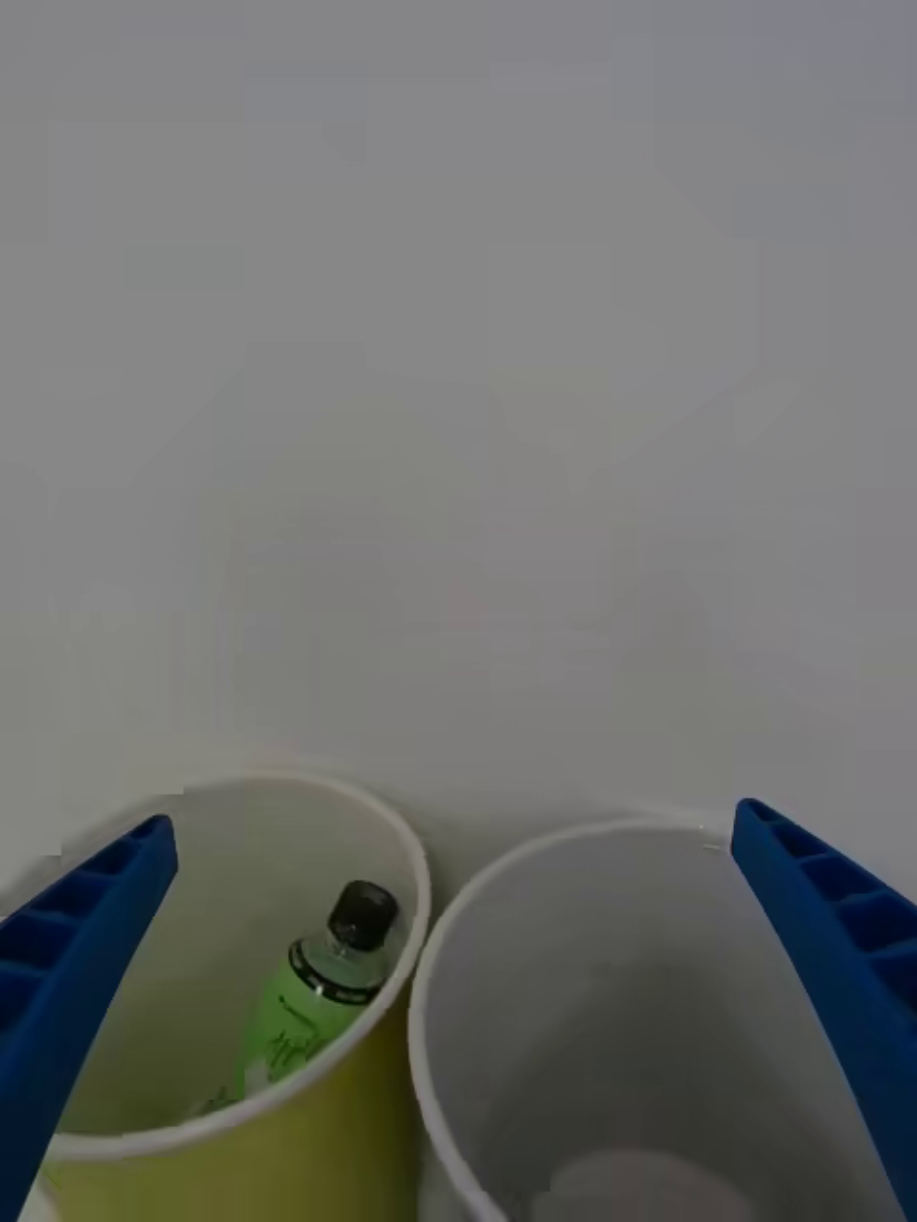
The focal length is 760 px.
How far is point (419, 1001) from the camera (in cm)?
28.1
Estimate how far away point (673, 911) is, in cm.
36.6
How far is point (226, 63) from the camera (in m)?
0.308
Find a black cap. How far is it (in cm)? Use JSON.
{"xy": [362, 913], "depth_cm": 34.8}
